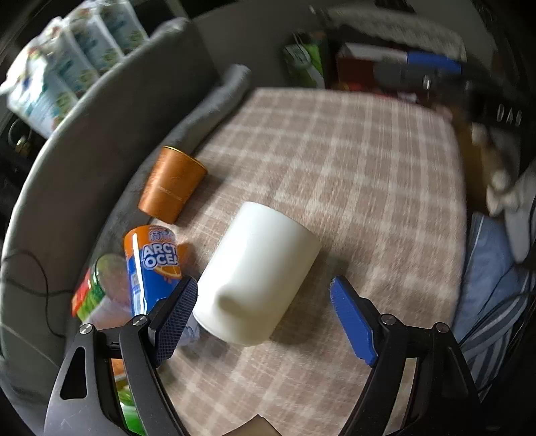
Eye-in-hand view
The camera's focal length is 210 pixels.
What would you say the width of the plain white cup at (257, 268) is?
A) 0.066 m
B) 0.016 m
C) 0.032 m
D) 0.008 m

A

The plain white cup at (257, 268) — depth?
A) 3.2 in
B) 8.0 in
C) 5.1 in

C

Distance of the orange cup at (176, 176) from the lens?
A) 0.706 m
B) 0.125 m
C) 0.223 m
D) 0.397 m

C

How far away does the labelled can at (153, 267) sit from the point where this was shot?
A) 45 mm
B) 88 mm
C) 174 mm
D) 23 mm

C

